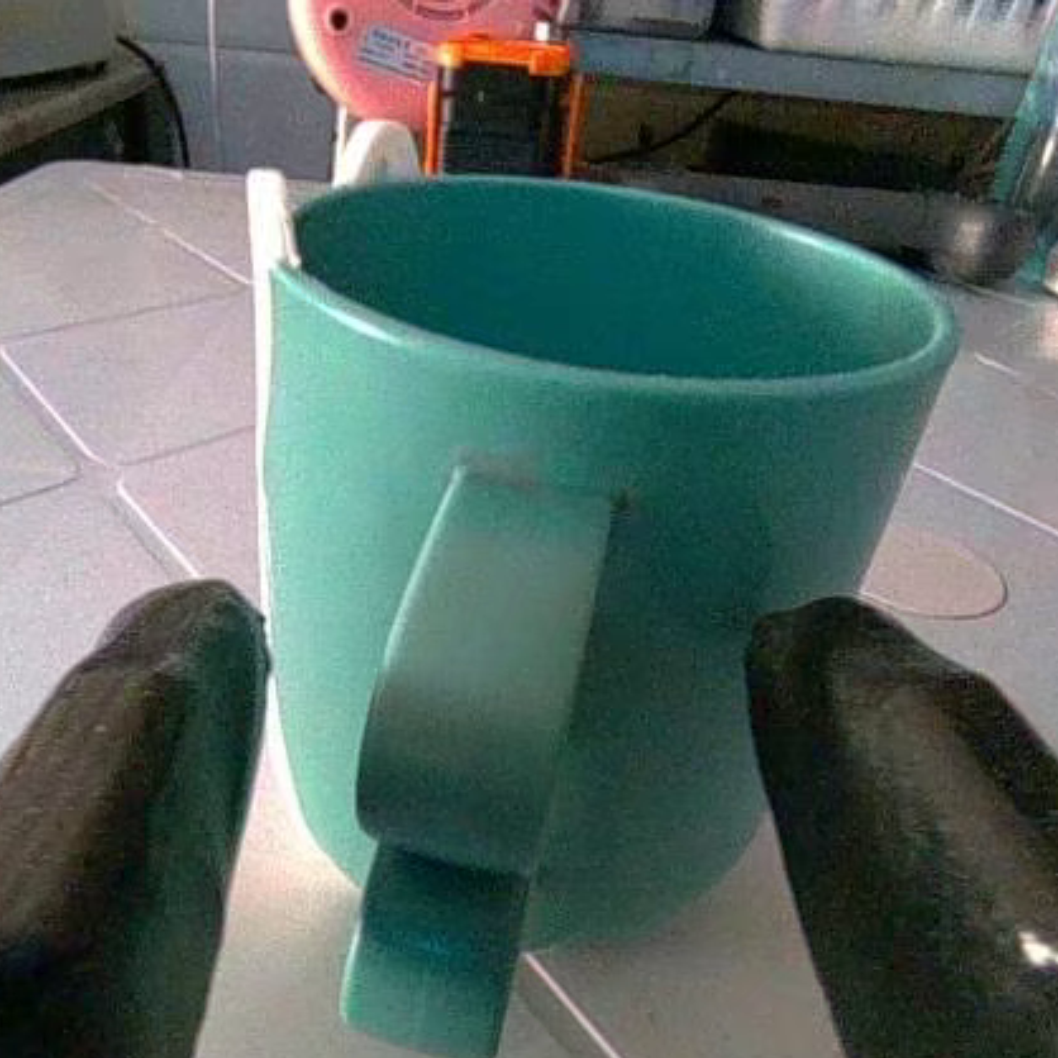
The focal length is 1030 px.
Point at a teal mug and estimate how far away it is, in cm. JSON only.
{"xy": [585, 429], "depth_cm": 9.2}
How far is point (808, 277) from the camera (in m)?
0.15
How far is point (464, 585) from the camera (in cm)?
8.4
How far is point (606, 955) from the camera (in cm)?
15.2
